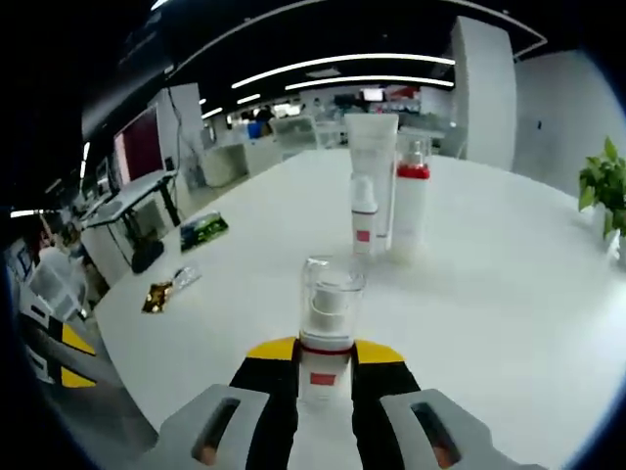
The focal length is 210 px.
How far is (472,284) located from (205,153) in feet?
12.287

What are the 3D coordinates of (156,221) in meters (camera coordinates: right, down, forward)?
(-1.612, -0.225, 1.474)

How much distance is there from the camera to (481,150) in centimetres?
181.9

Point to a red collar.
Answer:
(413, 171)

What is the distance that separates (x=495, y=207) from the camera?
1.288 ft

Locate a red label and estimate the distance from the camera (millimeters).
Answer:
(364,235), 236 millimeters

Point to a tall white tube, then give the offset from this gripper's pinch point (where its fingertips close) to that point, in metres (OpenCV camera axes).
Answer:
(374, 162), offset (0.041, -0.147, 0.084)

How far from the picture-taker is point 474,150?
186.3 centimetres

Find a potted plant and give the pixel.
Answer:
(608, 191)

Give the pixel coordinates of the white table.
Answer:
(509, 323)

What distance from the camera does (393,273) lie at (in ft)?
0.846

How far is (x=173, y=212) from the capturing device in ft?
2.203

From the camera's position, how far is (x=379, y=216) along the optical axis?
235 mm

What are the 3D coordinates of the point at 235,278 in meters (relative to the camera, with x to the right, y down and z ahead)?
(-0.132, 0.048, 0.277)

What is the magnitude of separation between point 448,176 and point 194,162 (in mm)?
4145

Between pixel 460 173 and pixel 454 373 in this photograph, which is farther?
pixel 460 173

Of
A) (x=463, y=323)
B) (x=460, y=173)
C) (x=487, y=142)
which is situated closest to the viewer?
(x=463, y=323)

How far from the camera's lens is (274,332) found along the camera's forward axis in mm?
203

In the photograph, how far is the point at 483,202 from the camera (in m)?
0.417

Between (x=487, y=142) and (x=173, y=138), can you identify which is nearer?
(x=487, y=142)

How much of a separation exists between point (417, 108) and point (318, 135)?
383.5cm

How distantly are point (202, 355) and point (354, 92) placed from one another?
5.437 m
